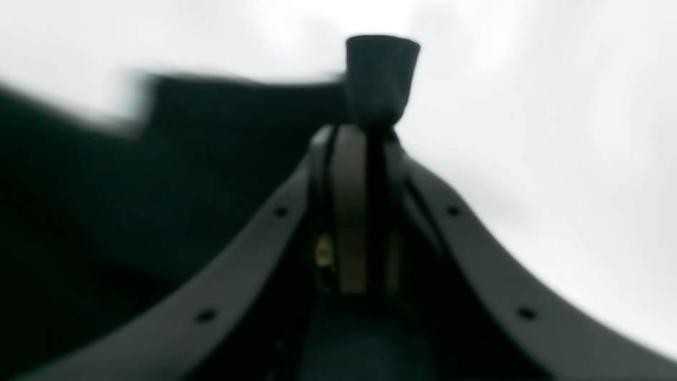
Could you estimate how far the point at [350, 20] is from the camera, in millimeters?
168
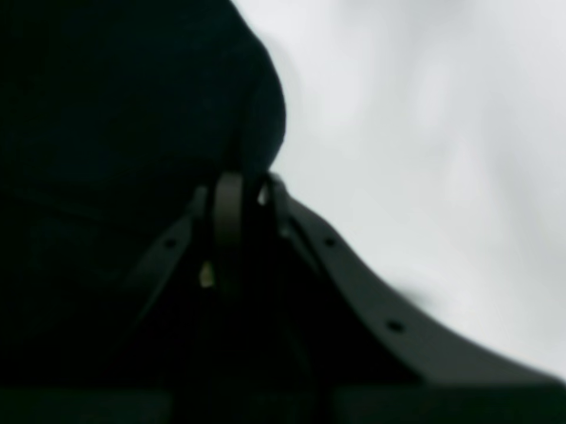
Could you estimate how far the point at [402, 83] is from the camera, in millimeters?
140
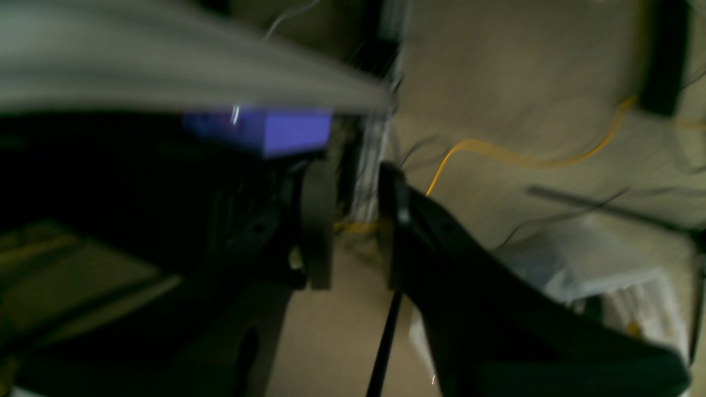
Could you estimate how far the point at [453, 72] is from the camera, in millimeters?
432
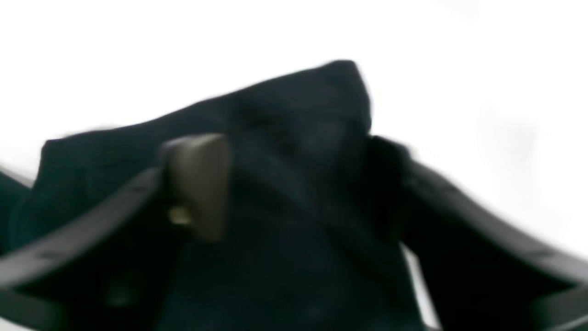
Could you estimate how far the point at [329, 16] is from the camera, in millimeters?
128
